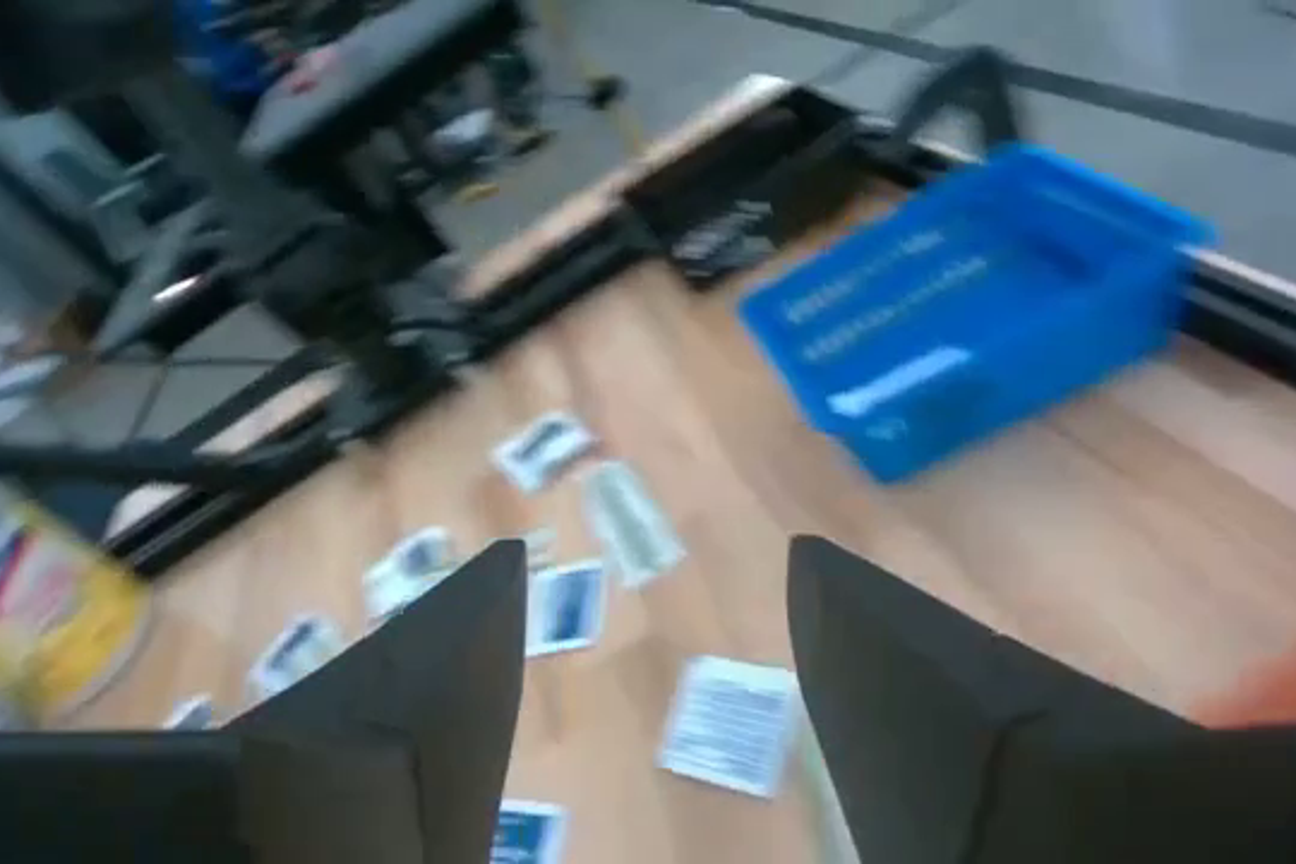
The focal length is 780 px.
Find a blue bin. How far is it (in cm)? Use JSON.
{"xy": [982, 303], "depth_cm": 37.2}
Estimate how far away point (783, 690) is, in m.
0.296
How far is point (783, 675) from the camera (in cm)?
30.1
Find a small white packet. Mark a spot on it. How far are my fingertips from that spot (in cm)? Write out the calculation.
Where the fingertips would meet: pixel (664, 568), depth ≈ 10.9 cm
Small white packet: pixel (555, 440), depth ≈ 47.8 cm
Forward = object depth - fingertip depth = 47.8 - 10.9 = 36.9 cm
Right of the fingertips ≈ -3.1 cm
Down from the fingertips ≈ -1.6 cm
Total distance = √(forward² + right² + down²) = √(36.9² + (-3.1)² + (-1.6)²) = 37.1 cm
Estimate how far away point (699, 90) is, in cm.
310.9
